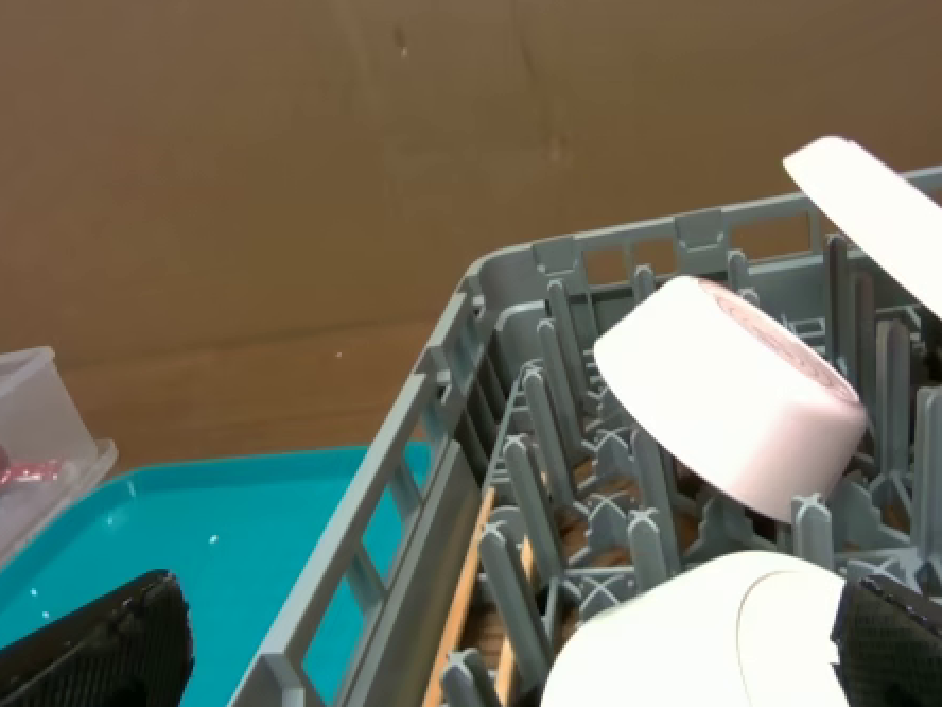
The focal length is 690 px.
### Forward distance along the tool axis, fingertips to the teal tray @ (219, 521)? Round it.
29 centimeters.

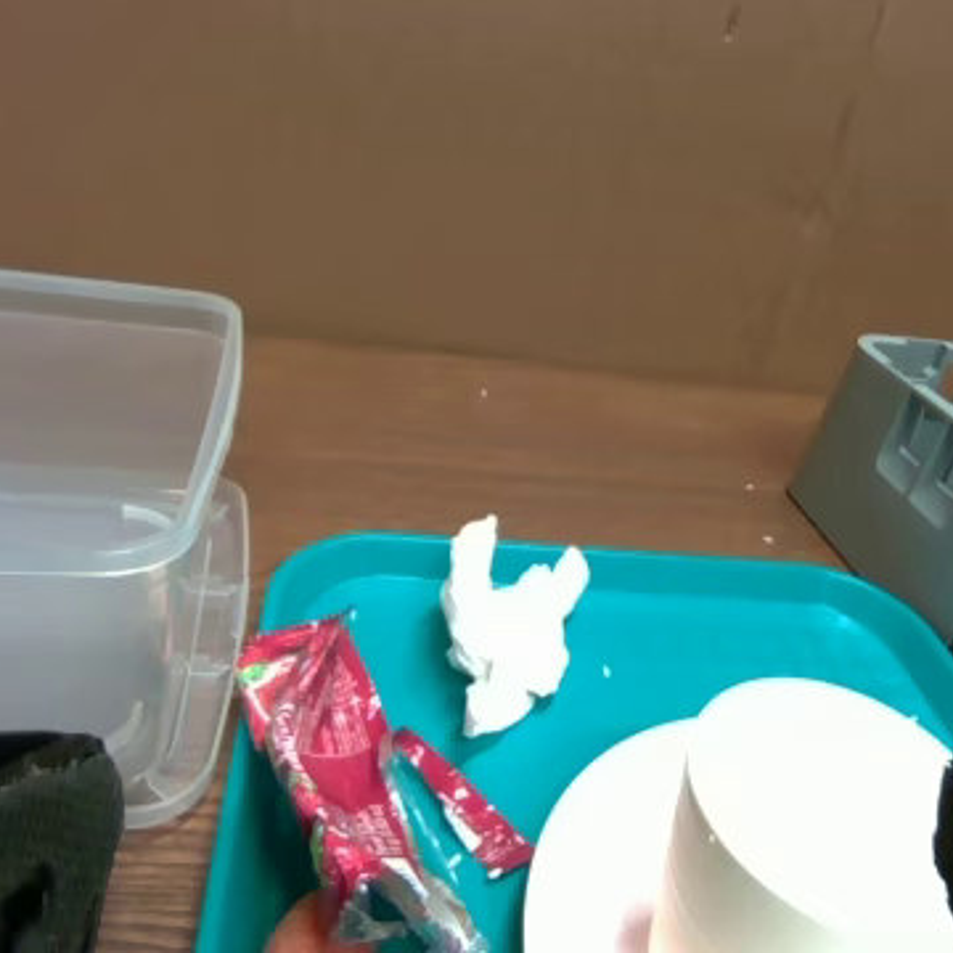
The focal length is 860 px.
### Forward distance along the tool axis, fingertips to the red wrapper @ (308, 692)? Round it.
15 centimeters.

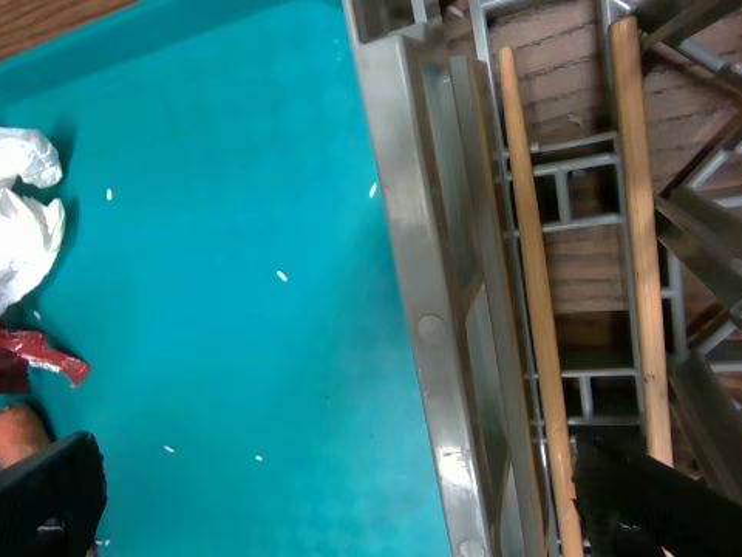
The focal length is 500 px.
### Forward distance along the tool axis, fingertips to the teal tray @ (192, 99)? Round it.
15 centimeters.

